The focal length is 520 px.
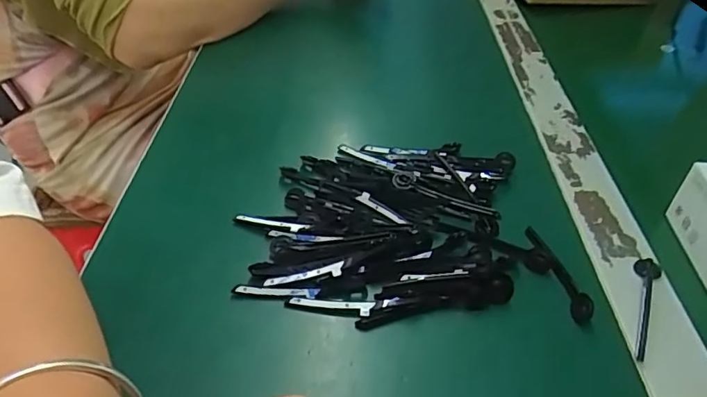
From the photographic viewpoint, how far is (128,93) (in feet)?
2.264

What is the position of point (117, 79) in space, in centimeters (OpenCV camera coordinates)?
(-30.1, -15.2, 66.8)

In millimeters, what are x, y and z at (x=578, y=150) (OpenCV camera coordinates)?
(171, -37, 398)

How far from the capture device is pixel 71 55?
0.643m

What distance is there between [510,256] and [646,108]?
63.7 centimetres

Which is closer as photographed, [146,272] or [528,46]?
[146,272]

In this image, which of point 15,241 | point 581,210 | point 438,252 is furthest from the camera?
point 581,210

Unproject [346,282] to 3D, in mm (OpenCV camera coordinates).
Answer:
(-4, 47, 294)

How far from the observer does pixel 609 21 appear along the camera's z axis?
2.140 feet

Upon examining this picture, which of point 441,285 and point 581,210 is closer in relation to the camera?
point 441,285

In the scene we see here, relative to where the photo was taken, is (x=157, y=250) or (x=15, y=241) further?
(x=157, y=250)

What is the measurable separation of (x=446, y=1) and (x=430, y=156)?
37.4 centimetres

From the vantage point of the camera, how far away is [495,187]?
35.9 cm

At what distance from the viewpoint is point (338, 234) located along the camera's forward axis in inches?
12.45

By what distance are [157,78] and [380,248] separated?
1.796 feet

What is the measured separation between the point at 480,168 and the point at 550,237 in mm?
69

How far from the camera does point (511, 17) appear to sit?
1.910 ft

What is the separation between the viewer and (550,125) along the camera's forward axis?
1.387 feet

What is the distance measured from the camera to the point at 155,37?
46.8 cm

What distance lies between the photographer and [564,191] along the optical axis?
36.3cm

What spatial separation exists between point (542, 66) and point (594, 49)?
0.254m

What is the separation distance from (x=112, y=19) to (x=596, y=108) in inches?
26.73

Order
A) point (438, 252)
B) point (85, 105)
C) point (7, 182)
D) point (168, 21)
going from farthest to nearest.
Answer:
point (85, 105), point (168, 21), point (438, 252), point (7, 182)
